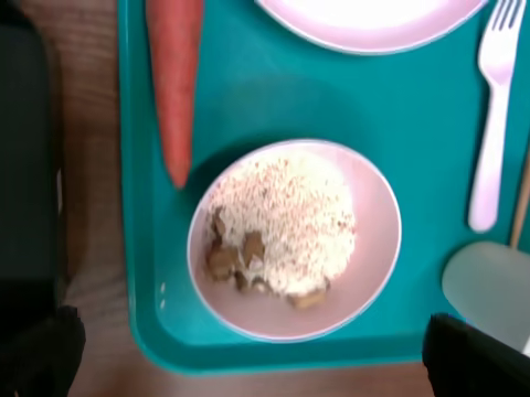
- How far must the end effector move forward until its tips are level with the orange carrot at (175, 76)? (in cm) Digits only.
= 12.2
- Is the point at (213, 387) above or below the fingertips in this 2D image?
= below
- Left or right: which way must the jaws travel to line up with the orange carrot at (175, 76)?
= left
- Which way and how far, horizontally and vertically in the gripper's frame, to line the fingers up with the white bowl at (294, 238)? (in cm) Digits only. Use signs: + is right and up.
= 2.5, -4.7
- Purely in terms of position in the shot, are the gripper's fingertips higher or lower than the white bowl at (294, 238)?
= lower
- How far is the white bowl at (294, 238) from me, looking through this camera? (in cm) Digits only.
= 22.1
